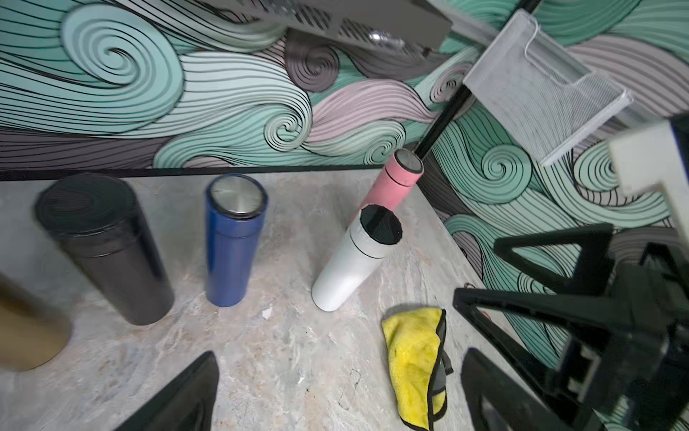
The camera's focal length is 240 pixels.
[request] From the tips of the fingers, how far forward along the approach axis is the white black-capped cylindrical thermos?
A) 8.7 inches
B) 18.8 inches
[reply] A) 8.7 inches
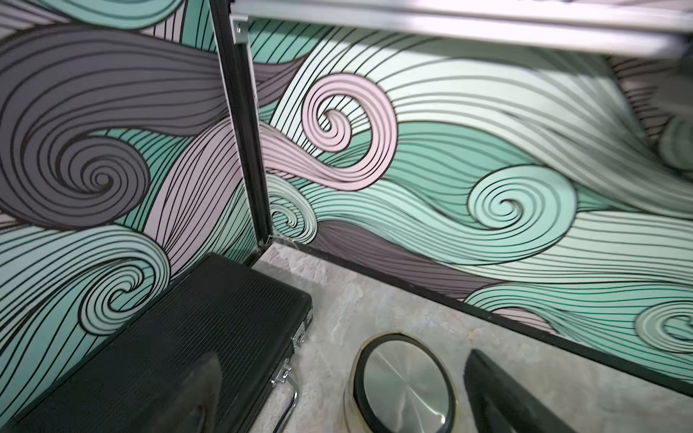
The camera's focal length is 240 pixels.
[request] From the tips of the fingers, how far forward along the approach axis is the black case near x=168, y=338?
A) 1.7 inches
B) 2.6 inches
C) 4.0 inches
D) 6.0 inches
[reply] D) 6.0 inches
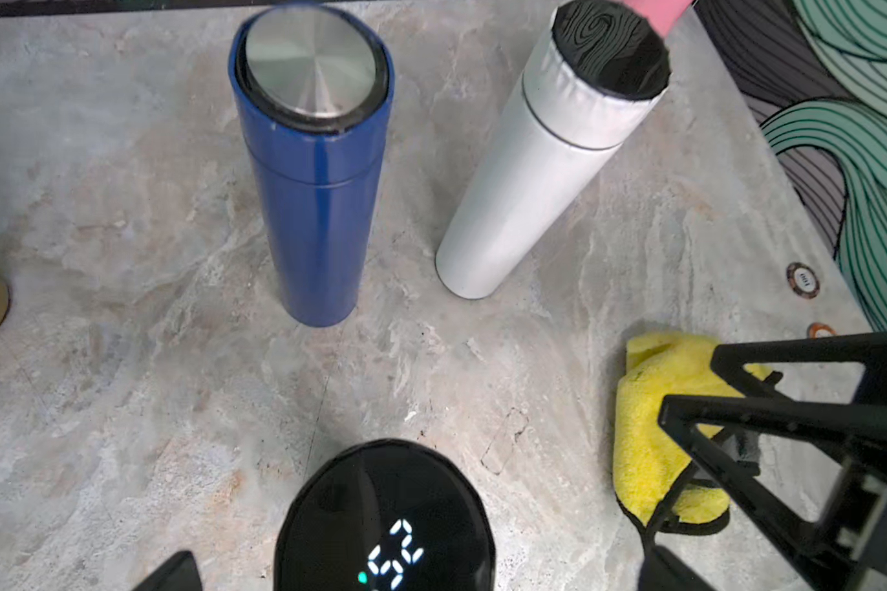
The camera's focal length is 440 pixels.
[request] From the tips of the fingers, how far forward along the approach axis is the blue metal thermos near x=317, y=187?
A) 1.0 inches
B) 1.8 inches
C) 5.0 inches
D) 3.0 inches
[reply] C) 5.0 inches
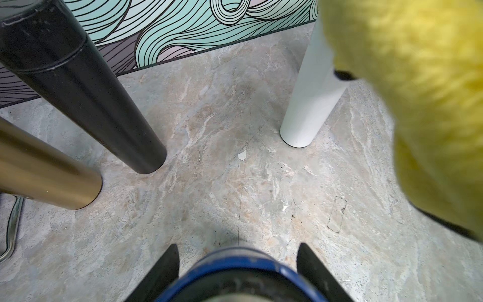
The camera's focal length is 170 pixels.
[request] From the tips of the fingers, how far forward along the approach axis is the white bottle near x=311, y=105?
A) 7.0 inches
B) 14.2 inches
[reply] A) 7.0 inches
